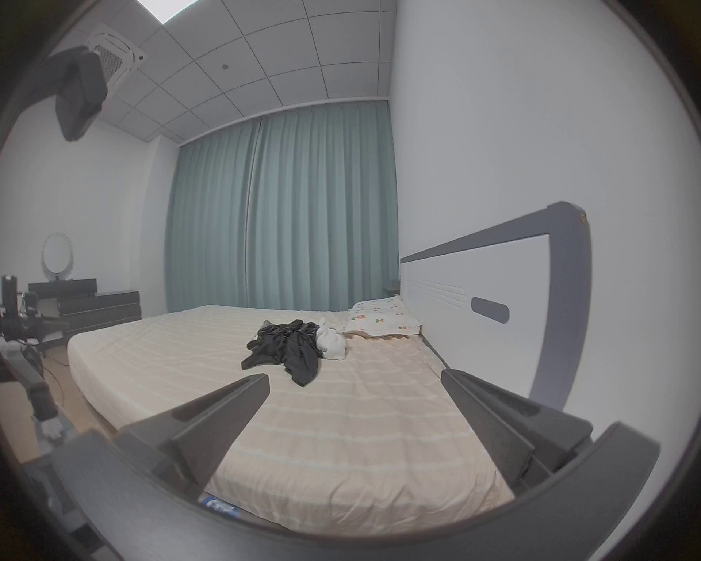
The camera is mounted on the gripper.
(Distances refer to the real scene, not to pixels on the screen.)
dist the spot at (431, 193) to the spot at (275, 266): 1.8 metres
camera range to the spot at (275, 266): 2.0 metres
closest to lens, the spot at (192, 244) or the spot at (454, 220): the spot at (454, 220)
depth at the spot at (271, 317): 1.4 metres
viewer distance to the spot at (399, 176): 1.6 metres
